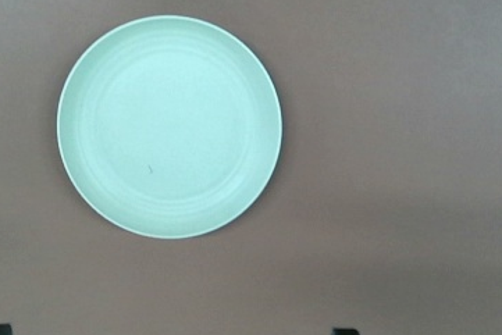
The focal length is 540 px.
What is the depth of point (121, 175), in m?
0.569
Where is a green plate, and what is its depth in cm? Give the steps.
Pixel: (170, 120)
Edge pixels: (90, 47), (248, 205)
Apparent size = √((248 - 90)² + (205 - 47)²) = 223 px
Actual size ≈ 22.5 cm
Depth = focal length · actual size / apparent size = 540 · 22.5 / 223 = 54.5 cm
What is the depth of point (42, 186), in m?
0.576
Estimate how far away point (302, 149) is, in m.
0.569
